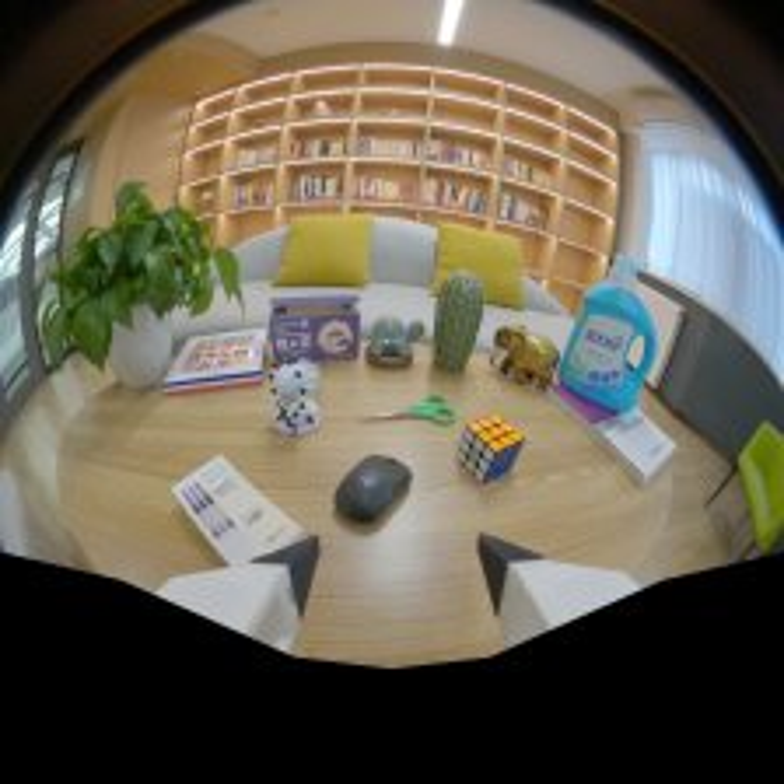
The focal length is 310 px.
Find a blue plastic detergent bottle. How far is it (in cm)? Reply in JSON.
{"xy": [614, 341], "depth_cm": 41.2}
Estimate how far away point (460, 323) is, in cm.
49.1
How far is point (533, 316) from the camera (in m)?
1.17
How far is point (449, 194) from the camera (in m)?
2.02
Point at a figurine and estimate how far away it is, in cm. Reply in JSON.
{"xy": [295, 397], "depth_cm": 34.7}
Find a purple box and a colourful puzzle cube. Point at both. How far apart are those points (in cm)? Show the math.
Purple box: pixel (316, 327), depth ≈ 51.2 cm
Colourful puzzle cube: pixel (491, 449), depth ≈ 31.5 cm
Difference in the image plane ≈ 29.6 cm
Depth difference = 51.2 - 31.5 = 19.7 cm
Distance = √(difference in the image plane² + depth difference²) = √(29.6² + 19.7²) = 35.6 cm
